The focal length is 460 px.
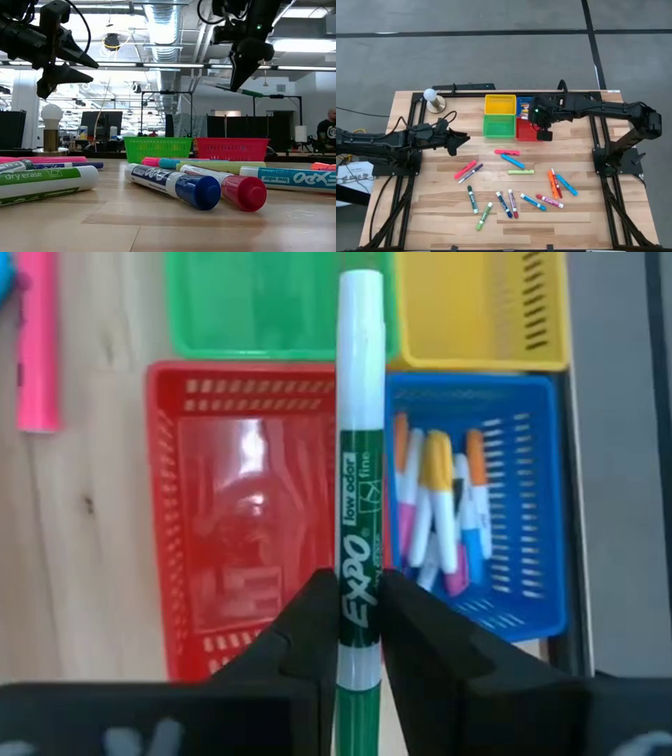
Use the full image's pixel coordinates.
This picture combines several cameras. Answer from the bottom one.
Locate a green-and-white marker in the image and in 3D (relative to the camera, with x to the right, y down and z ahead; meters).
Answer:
[358, 475], at (0.004, -0.006, 0.095)

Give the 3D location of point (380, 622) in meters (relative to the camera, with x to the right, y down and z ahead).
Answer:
(0.009, 0.026, 0.100)

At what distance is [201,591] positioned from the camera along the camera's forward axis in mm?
255

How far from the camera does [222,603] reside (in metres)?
0.260

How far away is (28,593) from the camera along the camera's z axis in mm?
225

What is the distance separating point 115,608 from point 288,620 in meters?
0.201

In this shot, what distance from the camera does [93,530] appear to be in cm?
23.6

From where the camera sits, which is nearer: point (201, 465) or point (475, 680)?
point (475, 680)

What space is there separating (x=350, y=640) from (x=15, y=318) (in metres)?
0.242

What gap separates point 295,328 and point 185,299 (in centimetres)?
6.5

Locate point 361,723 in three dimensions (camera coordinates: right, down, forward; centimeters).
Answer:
(0.6, 4.9, 10.1)

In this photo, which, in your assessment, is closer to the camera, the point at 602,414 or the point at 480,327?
the point at 480,327

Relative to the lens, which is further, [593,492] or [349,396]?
[593,492]

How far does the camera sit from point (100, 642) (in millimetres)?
238

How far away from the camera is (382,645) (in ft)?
0.323

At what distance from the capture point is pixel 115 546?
0.789 ft

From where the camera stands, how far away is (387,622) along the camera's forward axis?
9.3cm

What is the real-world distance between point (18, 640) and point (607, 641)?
151.4 cm
